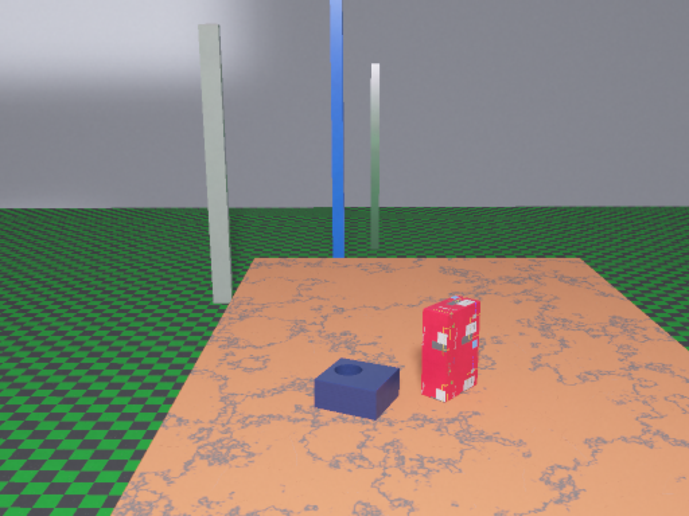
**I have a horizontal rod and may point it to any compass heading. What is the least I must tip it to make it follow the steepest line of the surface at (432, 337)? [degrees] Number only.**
90

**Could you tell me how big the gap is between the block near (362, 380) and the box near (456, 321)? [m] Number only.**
0.025

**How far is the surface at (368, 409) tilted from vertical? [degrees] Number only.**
0

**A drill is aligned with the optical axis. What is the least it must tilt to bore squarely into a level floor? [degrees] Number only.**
75

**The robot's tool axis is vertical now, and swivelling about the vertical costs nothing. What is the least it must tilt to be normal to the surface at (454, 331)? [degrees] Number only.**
90

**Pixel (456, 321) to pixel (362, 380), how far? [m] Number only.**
0.120

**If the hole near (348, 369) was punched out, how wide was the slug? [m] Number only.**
0.031

